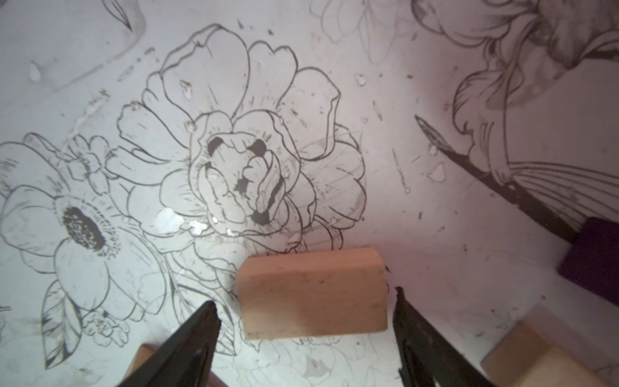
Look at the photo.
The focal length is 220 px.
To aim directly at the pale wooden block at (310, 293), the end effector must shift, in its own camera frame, up.
